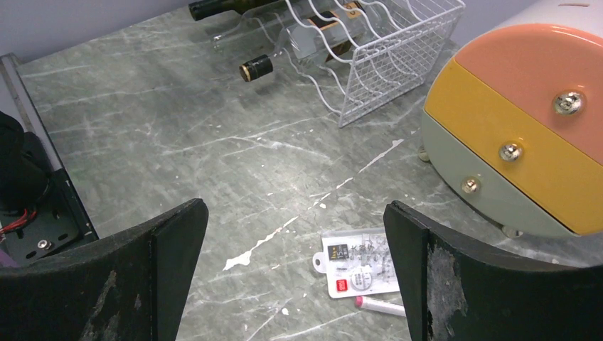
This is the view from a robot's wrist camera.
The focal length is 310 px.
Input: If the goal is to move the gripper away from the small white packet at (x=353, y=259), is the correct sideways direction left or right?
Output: left
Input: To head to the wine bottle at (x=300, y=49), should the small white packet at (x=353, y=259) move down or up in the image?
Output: up
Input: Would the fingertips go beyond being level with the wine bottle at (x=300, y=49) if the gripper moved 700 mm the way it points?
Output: yes
